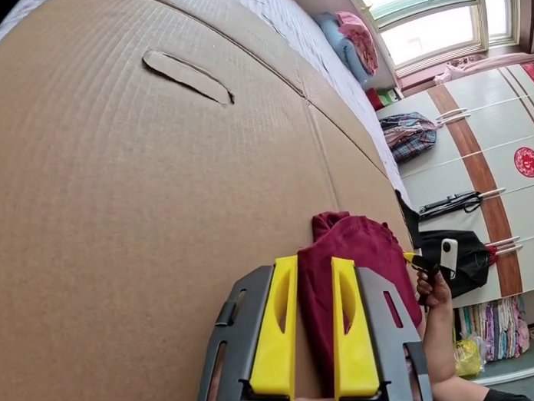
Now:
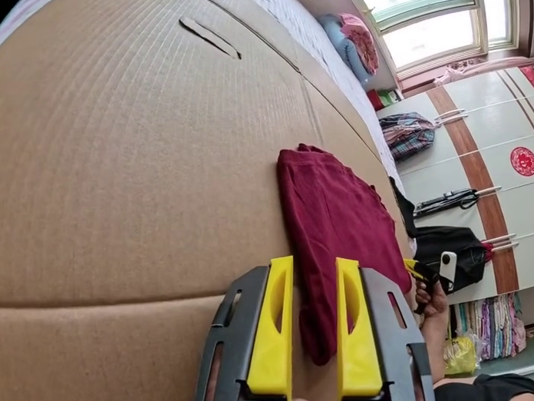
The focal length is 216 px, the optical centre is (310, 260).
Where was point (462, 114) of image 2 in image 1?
[464, 113]
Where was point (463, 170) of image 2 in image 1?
[466, 171]
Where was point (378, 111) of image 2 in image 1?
[378, 111]
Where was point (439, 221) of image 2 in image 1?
[442, 225]
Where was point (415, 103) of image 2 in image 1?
[416, 102]
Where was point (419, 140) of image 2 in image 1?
[421, 142]
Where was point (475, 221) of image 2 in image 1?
[479, 224]
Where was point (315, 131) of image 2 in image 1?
[319, 167]
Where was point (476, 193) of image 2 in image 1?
[479, 196]
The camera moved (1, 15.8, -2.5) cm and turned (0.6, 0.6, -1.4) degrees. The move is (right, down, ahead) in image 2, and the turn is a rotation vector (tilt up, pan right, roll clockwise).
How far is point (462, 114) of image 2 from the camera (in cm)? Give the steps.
Match in image 1: (464, 113)
Lens distortion: too large to triangulate
Depth ≈ 311.6 cm
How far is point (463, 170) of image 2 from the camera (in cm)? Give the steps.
Match in image 1: (466, 171)
Lens distortion: too large to triangulate
Depth ≈ 323.2 cm
